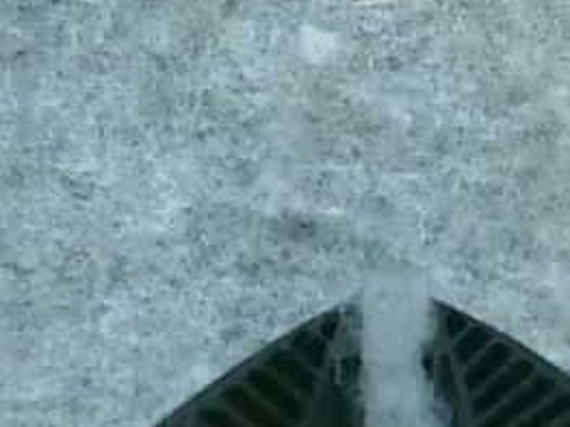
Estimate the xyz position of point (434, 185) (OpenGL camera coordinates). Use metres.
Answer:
(0.020, 0.004, -0.133)

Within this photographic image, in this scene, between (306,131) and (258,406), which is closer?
(258,406)

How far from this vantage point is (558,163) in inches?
5.02

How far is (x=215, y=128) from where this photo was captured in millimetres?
144

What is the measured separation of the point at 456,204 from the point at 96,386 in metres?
0.06

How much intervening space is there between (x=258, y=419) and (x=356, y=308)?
1.23 inches

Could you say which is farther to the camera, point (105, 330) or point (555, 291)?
point (105, 330)

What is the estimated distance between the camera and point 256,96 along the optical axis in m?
0.14

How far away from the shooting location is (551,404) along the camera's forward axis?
0.10m

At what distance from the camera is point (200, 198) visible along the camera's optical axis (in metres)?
0.14

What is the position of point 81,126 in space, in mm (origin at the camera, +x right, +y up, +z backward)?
(-30, 13, -152)

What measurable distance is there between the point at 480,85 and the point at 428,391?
43 millimetres

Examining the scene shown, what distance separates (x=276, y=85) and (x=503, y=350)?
51 mm

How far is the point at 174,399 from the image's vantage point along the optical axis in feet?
0.48

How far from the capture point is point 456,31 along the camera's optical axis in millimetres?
132

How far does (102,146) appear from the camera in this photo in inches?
5.93

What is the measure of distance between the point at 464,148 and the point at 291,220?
1.06 inches

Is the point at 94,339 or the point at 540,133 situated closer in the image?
the point at 540,133

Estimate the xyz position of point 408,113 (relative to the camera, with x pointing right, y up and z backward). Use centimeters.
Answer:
(1.7, 1.4, -13.4)

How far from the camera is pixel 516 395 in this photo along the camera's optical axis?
10.7 centimetres

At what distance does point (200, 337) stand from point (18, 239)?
33 mm
